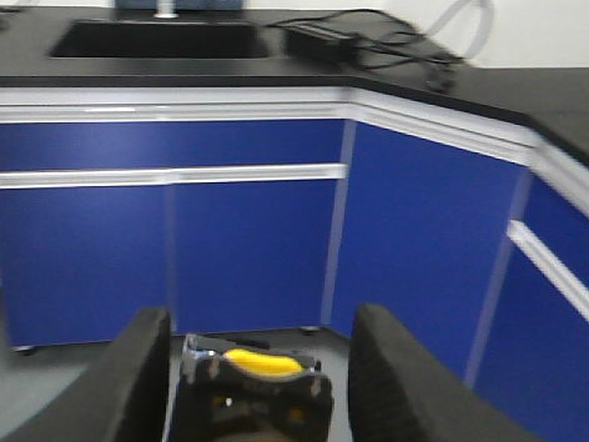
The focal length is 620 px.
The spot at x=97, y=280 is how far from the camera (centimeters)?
148 cm
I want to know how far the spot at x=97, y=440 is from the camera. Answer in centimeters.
7 cm
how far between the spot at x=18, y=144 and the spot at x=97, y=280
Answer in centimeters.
38 cm
